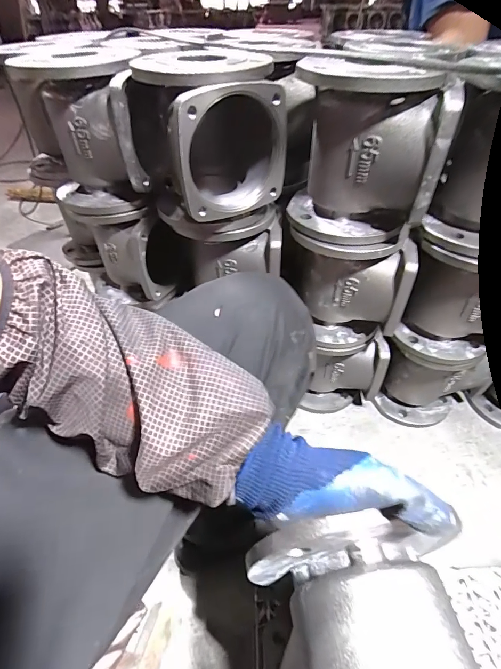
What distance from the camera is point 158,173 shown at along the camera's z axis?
0.62 metres

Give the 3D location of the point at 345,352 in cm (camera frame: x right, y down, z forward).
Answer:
(16.8, 3.2, 64.5)

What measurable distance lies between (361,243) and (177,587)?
22.66 inches

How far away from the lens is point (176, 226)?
0.55m

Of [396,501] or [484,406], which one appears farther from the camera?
[484,406]

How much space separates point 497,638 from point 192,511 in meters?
0.33

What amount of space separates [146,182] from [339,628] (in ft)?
1.86

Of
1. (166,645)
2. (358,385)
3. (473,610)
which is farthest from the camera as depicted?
(358,385)

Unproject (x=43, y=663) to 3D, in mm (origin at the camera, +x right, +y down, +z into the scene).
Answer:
(-127, 203, 226)

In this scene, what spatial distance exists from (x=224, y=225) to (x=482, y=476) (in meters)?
0.64

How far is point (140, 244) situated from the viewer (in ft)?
1.99

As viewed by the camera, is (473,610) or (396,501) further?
(473,610)

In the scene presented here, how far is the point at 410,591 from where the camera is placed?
246 mm

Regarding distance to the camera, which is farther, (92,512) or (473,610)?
(473,610)

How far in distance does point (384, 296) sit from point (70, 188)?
0.56 metres

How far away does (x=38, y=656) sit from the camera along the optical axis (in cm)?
22.7

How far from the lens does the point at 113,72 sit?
46.3 centimetres

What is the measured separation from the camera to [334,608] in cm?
24.8

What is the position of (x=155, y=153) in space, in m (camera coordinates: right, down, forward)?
(-0.157, -0.299, 0.608)

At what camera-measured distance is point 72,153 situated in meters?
0.56

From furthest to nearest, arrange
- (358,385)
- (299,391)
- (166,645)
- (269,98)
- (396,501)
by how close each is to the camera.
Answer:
1. (358,385)
2. (166,645)
3. (269,98)
4. (299,391)
5. (396,501)

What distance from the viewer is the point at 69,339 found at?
0.744ft

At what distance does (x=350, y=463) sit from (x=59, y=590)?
8.37 inches
